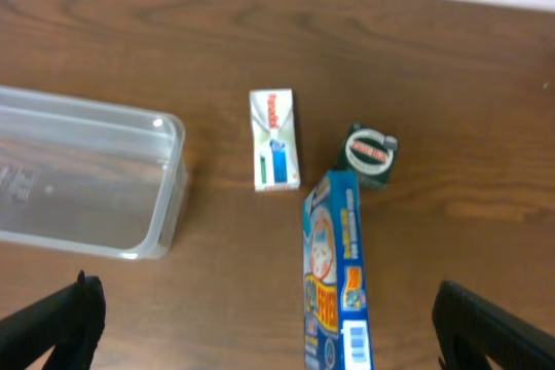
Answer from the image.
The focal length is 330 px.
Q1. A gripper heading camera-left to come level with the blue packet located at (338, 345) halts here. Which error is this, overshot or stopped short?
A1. overshot

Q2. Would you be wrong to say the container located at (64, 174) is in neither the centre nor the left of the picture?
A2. yes

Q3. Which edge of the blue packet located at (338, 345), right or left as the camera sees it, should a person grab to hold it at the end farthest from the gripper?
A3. right

